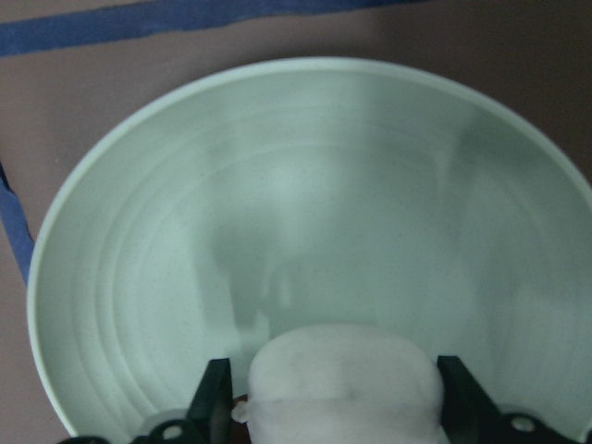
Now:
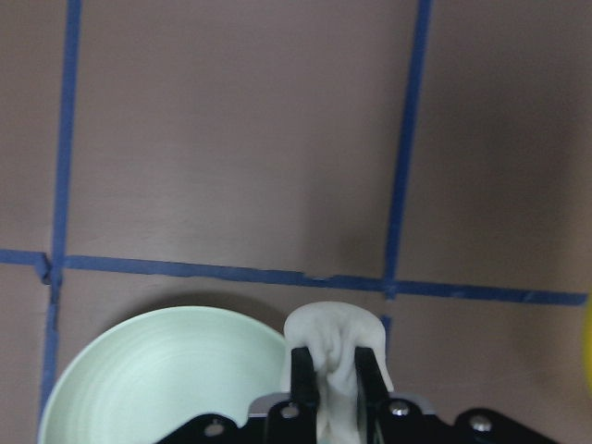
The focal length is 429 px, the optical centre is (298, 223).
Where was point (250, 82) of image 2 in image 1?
out of view
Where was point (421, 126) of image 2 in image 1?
out of view
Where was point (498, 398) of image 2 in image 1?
out of view
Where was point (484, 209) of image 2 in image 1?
out of view
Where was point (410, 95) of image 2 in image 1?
out of view
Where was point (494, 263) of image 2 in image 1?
out of view
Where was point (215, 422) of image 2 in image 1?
on the gripper
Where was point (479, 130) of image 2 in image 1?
out of view
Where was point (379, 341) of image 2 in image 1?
moved
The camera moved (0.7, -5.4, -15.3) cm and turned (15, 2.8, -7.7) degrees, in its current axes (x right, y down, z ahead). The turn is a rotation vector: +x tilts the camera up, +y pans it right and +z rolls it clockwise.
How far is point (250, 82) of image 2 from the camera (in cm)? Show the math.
Match in image 1: out of view, so can't triangulate
Depth by eye ≈ 28.7 cm
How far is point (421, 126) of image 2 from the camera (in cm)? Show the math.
Match in image 1: out of view, so can't triangulate
Depth by eye ≈ 28.7 cm
